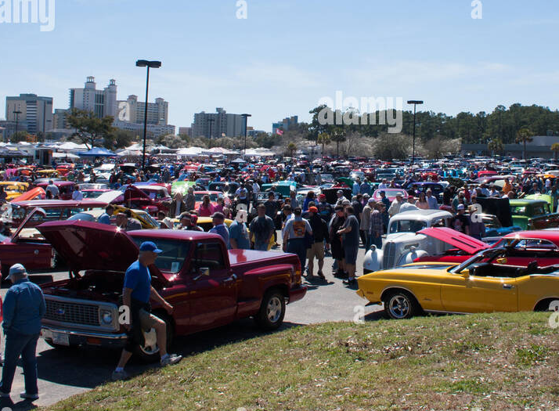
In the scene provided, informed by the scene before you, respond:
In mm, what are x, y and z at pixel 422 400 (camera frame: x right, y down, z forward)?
(1301, 1761, 5889)

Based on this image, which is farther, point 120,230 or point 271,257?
point 271,257

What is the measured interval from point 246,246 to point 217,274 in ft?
15.5

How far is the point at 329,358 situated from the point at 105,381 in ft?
8.75

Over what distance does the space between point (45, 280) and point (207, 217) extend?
579 cm

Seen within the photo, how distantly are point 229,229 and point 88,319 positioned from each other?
5.41 metres

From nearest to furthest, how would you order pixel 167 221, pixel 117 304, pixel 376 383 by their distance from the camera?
pixel 376 383 < pixel 117 304 < pixel 167 221

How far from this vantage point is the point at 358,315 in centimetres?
1110

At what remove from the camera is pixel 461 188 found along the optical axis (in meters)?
28.0

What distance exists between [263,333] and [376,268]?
4.18 m

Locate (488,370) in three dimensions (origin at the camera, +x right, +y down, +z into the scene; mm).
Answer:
(2116, 1674, 6482)

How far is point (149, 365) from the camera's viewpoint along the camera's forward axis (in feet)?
27.9

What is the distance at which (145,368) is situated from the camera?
8.35m

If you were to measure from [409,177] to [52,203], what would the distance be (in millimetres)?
30495

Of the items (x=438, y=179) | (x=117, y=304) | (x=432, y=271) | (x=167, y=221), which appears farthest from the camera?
(x=438, y=179)

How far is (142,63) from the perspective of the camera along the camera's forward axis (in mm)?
37733

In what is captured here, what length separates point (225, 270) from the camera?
9625mm

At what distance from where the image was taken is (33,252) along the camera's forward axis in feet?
47.5

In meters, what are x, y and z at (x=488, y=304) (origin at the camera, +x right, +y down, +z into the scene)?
(3.14, 1.50, 9.55)

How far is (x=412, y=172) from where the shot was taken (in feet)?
166

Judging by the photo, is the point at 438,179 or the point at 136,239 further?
the point at 438,179

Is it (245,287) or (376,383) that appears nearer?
(376,383)

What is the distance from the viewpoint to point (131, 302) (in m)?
8.05
